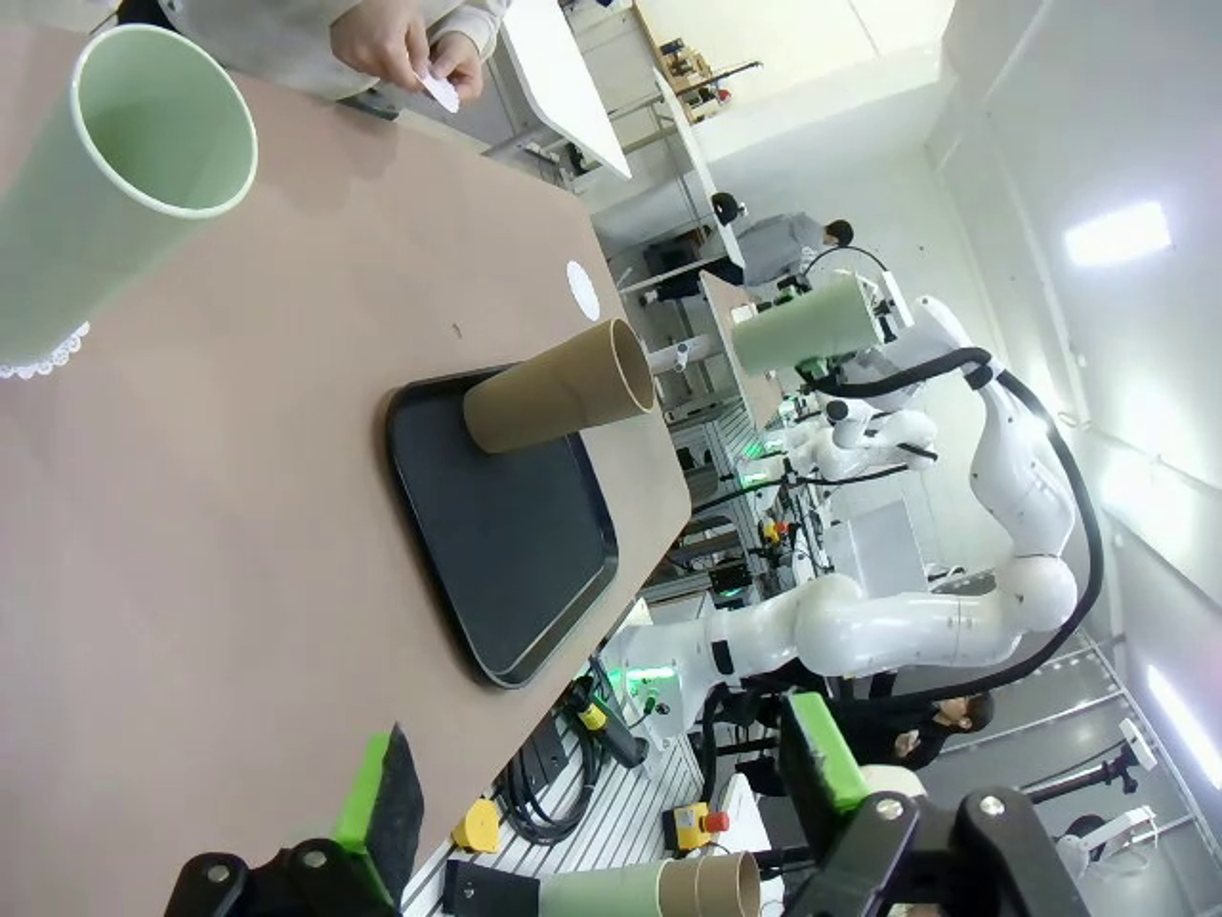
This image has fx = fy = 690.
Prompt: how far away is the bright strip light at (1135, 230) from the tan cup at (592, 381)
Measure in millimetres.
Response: 3182mm

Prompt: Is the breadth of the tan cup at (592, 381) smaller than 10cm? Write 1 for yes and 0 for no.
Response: 1

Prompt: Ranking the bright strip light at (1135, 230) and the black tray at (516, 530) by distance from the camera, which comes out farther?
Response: the bright strip light

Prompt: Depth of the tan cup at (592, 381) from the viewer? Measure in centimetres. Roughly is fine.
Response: 55cm

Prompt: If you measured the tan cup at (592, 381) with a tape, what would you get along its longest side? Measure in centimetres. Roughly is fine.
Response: 17cm

